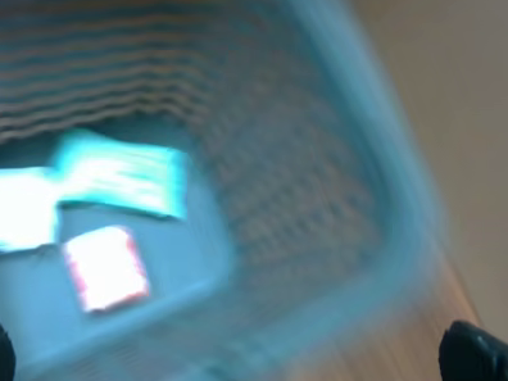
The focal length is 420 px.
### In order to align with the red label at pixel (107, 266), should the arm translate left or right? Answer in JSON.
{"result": "left"}

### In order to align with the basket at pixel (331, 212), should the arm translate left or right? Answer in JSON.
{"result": "right"}

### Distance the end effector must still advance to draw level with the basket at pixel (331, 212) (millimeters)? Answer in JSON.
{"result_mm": 234}

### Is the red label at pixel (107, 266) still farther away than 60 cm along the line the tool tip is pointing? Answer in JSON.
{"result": false}

